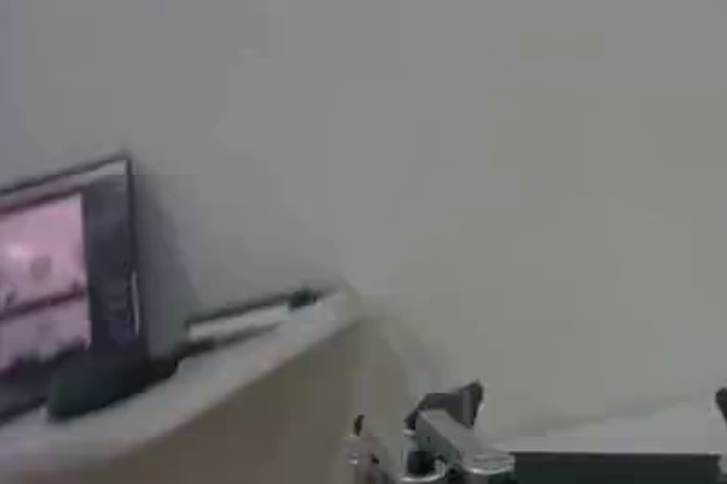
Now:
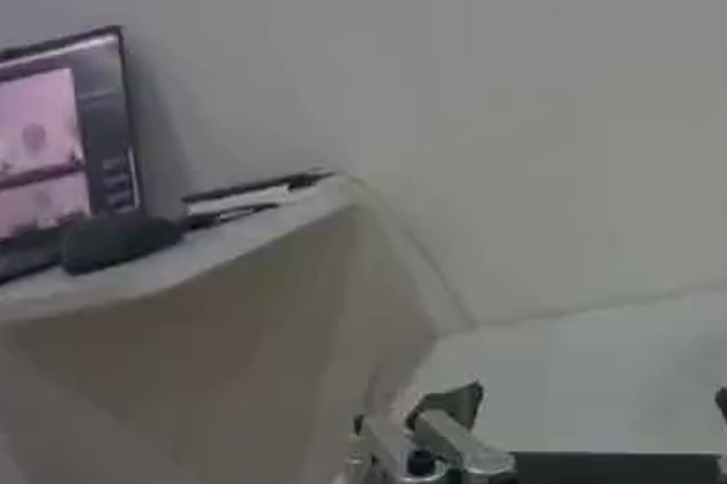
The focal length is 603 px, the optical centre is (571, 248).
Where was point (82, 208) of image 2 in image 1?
[84, 334]
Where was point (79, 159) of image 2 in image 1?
[82, 285]
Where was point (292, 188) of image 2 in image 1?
[294, 307]
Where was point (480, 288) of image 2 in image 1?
[487, 398]
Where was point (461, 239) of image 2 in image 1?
[467, 348]
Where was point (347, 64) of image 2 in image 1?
[348, 179]
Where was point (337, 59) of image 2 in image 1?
[339, 174]
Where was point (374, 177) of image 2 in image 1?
[377, 289]
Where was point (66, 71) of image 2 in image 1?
[75, 199]
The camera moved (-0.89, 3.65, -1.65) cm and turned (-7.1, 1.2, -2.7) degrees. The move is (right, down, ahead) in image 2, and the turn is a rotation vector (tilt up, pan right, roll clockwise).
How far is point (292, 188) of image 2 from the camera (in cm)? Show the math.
Match in image 1: (294, 307)
Lens distortion: small
With the camera's turn undone = (294, 307) rotated by (7.1, -1.2, 2.7) degrees = (279, 219)
Parallax in y = 219 − 188 = 31 px
Pixels from centre = 219 − 248 = -29 px
Depth = (focal length × move down − pixels from centre × move ahead) ÷ parallax = (603 × 3.65 − (-29) × (-1.65)) ÷ 31 = (2200.95 − 47.85) ÷ 31 = 2153.1 ÷ 31 = 69.5 cm
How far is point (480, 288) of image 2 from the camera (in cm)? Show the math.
Match in image 1: (487, 398)
Lens distortion: small
With the camera's turn undone = (487, 398) rotated by (7.1, -1.2, 2.7) degrees = (471, 317)
Parallax in y = 317 − 288 = 29 px
Pixels from centre = 317 − 248 = 69 px
Depth = (focal length × move down − pixels from centre × move ahead) ÷ parallax = (603 × 3.65 − 69 × (-1.65)) ÷ 29 = (2200.95 − (-113.85)) ÷ 29 = 2314.8 ÷ 29 = 79.8 cm
